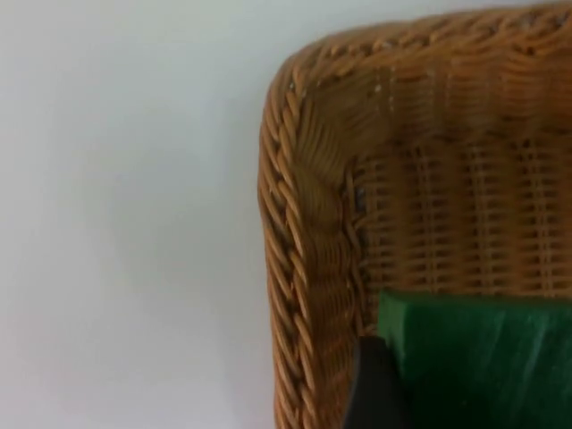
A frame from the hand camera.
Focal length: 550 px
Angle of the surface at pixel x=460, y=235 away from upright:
89°
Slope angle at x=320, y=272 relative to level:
74°
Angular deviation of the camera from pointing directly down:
9°
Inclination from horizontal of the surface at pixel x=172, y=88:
0°
